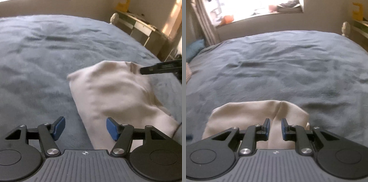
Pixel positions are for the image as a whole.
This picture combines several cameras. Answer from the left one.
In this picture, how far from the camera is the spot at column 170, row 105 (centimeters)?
approx. 33.3 centimeters

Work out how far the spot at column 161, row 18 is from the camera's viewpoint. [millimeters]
approx. 1227 millimeters

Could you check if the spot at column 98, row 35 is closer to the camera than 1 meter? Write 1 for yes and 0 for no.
1

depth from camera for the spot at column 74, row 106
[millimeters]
approx. 220 millimeters

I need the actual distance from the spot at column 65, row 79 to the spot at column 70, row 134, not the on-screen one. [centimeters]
approx. 13.4 centimeters

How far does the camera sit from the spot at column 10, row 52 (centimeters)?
approx. 27.1 centimeters

